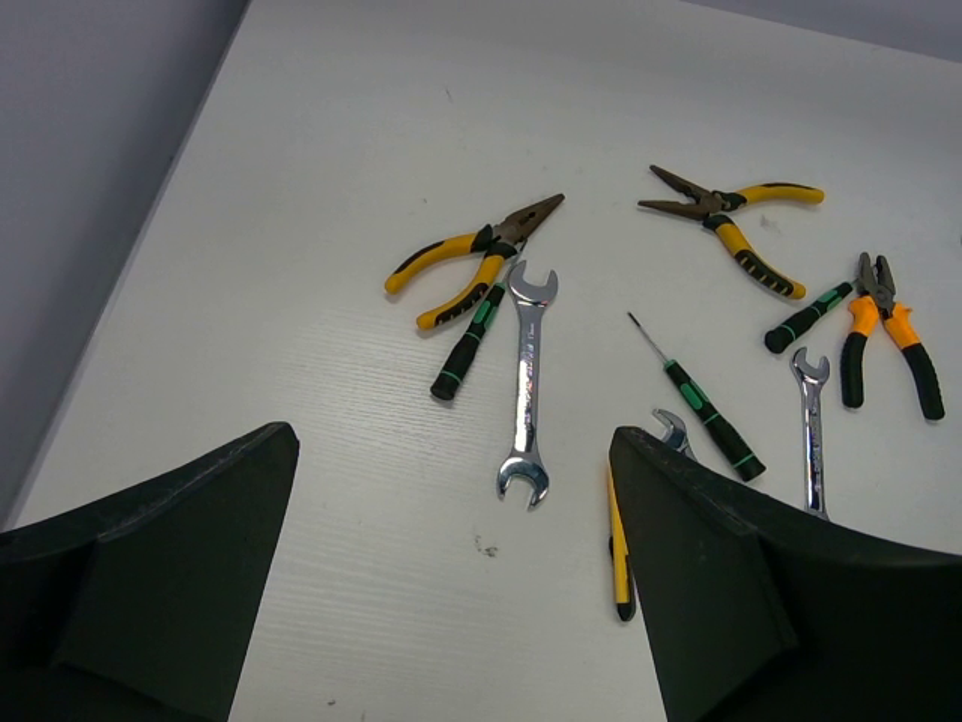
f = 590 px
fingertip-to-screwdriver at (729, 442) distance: 12 in
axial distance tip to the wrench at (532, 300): 9 in
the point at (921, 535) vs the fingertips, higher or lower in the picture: Lower
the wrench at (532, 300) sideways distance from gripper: Right 2 in
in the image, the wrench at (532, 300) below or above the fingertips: Above
